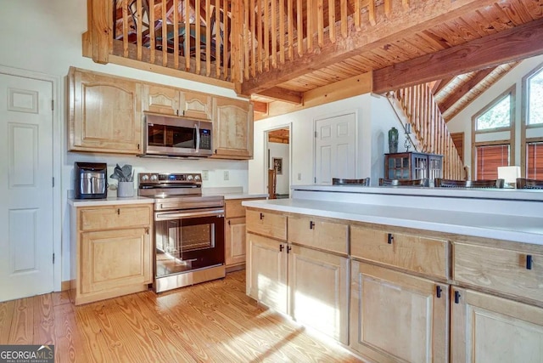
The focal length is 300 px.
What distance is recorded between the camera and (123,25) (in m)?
3.04

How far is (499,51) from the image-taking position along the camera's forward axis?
329cm

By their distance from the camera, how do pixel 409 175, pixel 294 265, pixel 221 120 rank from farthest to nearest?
pixel 409 175 > pixel 221 120 > pixel 294 265

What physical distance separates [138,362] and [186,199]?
1.48 meters

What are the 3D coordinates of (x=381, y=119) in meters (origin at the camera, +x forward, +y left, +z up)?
(4.53, -1.66, 0.93)

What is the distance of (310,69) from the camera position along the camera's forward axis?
3.10 metres

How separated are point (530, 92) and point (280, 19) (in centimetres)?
760

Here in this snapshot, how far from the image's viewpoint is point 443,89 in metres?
7.69

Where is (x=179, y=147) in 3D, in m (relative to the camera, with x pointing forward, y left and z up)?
(3.26, 1.00, 0.37)

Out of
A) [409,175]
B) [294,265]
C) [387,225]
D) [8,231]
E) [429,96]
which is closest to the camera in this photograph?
[387,225]

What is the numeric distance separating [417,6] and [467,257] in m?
1.84

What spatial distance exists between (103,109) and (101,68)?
52 cm

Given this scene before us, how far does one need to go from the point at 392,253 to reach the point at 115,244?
227 cm

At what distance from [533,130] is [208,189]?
812 cm

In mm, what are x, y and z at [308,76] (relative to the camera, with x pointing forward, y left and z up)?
(4602, -566, 1599)

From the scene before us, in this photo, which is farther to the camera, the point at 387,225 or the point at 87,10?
the point at 87,10

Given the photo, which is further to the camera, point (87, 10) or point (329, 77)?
point (329, 77)

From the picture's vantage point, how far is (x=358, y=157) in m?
4.51

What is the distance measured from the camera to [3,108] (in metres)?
2.63

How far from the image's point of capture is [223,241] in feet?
10.6

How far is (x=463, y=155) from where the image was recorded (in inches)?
336

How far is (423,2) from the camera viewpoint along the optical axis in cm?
214
